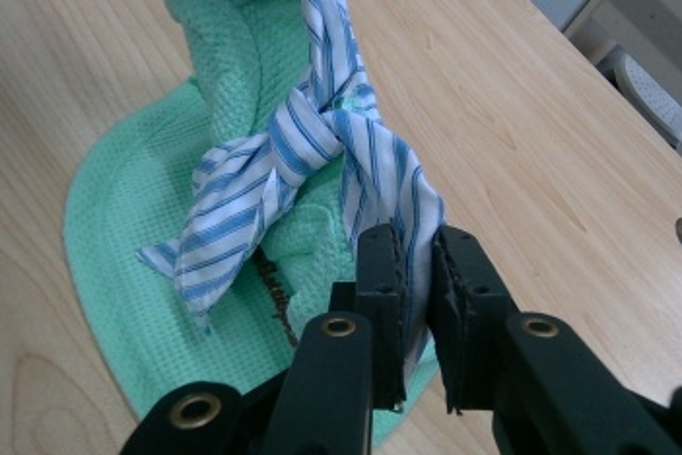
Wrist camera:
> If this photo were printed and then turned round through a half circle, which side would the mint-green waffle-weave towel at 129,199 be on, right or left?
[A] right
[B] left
[A]
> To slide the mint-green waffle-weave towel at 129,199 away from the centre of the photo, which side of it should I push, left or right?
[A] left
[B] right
[B]
